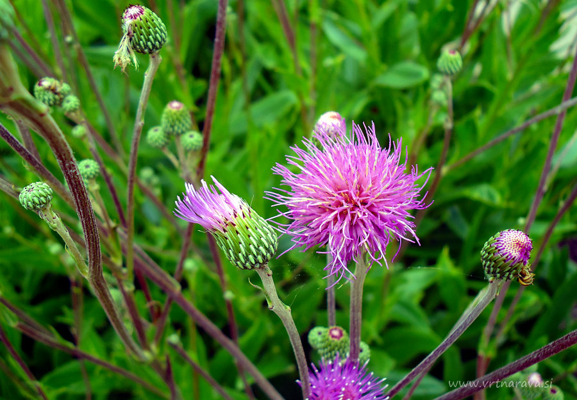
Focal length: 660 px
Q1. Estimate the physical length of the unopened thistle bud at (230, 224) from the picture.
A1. about 2.7 cm

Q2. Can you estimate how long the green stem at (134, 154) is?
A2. about 6.6 cm

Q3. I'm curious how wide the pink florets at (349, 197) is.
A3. about 4.0 cm

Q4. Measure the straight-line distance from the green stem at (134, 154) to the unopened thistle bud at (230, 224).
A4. about 5.2 cm

